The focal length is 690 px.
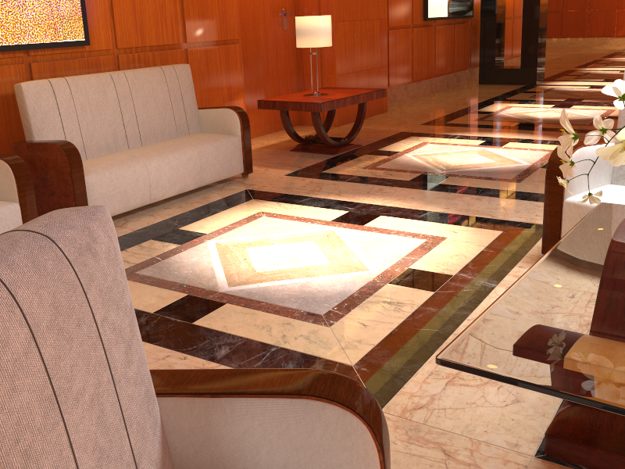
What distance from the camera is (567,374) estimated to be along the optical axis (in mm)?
1537

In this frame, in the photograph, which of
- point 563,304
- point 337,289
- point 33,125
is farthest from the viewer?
point 33,125

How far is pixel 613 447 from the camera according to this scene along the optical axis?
6.51 ft

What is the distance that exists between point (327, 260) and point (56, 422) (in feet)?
9.14

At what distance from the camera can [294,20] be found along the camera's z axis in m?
7.94

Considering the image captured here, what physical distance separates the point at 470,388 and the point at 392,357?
34 cm

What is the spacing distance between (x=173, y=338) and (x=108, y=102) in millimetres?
2577

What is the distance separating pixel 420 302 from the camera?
3.15 m

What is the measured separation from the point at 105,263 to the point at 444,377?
164 centimetres

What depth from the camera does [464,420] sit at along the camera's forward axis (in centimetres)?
226

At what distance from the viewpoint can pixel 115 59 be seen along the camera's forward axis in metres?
5.35

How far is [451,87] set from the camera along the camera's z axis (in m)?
11.5

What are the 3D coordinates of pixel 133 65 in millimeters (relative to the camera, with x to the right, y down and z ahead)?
(-1437, -1356, 5483)

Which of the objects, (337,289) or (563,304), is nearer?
(563,304)

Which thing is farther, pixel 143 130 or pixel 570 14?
pixel 570 14

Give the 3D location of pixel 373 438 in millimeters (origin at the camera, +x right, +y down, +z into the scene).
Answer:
(112, 376, 1296)

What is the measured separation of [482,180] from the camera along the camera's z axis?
5296mm

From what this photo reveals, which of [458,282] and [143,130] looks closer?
[458,282]

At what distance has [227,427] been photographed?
1.33 meters

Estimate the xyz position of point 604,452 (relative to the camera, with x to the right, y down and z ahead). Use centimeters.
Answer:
(82, 61, 197)

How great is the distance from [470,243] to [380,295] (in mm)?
910

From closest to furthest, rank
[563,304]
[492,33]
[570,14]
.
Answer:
[563,304] → [492,33] → [570,14]

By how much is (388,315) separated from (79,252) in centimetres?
207
